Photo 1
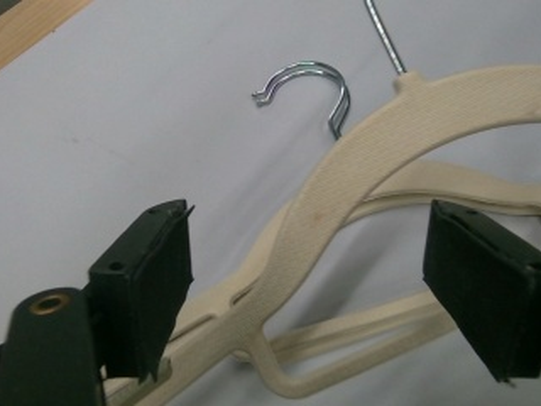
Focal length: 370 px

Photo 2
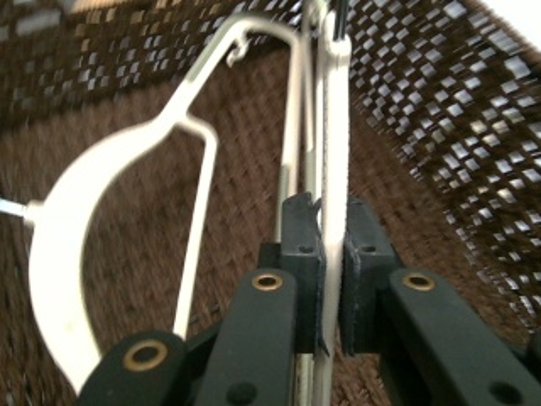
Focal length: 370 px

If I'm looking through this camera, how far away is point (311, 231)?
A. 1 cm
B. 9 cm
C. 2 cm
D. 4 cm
B.
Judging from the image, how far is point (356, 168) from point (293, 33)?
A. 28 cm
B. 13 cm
B.
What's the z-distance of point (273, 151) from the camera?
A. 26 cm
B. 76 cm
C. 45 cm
A.
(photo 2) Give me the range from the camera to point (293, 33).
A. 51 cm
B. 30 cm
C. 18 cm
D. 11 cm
B.
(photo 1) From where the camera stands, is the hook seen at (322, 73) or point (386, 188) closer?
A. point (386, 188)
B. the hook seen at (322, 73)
A.
